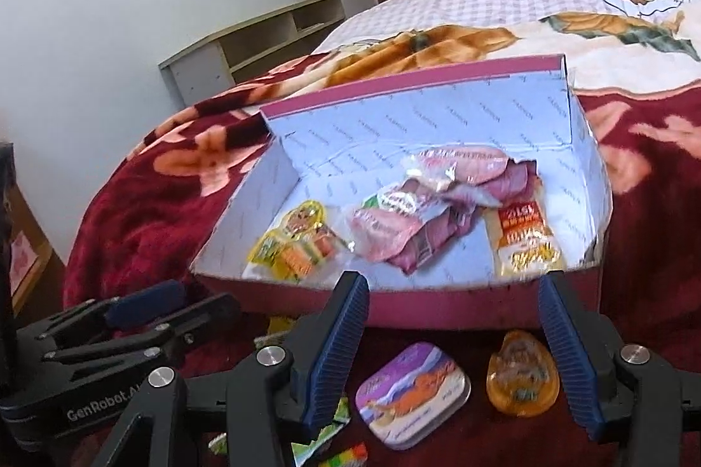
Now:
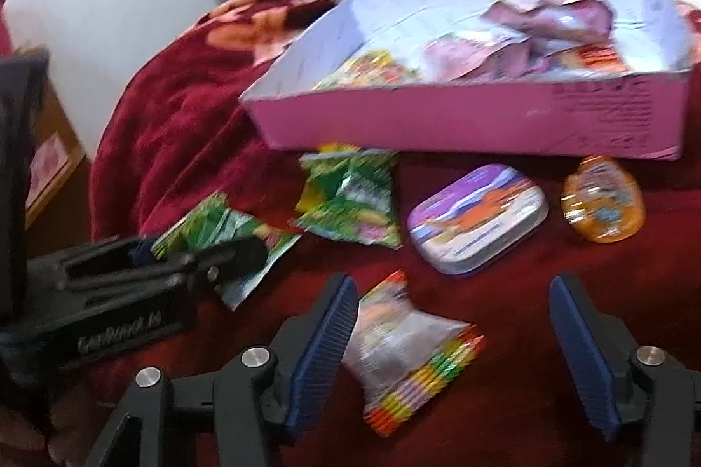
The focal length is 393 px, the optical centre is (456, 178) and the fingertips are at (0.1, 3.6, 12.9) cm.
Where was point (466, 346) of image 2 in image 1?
out of view
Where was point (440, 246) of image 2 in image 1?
[383, 429]
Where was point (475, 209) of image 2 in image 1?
[409, 394]
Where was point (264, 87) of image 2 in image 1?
[209, 257]
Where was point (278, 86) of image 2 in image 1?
[221, 255]
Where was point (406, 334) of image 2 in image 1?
out of view
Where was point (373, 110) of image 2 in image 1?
[309, 300]
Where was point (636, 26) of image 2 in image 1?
[563, 147]
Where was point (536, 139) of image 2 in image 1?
[460, 321]
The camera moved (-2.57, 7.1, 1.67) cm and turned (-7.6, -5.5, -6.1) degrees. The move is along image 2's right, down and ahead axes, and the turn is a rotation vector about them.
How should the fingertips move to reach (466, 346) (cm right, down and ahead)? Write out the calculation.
Same point in image 1: out of view, so can't triangulate
Depth by eye: about 13.2 cm
Right of the camera: about 0.4 cm
Down from the camera: about 6.0 cm
From the fingertips = (right, down, depth) - fingertips = (0.4, 6.0, 13.2) - (0.1, 3.6, 12.9) = (0.3, 2.4, 0.3) cm
Would the fingertips close on that exact spot? no
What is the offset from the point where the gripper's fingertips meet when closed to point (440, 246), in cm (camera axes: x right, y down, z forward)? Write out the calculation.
Same point in image 1: (383, 429)
Lens distortion: too large to triangulate
Depth by eye: about 17.0 cm
Right of the camera = (x - centre x) * depth / focal length = (440 - 456) * 17.0 / 393 = -0.7 cm
Down from the camera = (y - centre y) * depth / focal length = (246 - 178) * 17.0 / 393 = 2.9 cm
From the fingertips = (right, down, depth) - fingertips = (-0.7, 2.9, 17.0) - (0.1, 3.6, 12.9) = (-0.8, -0.7, 4.1) cm
Would the fingertips close on that exact spot? no
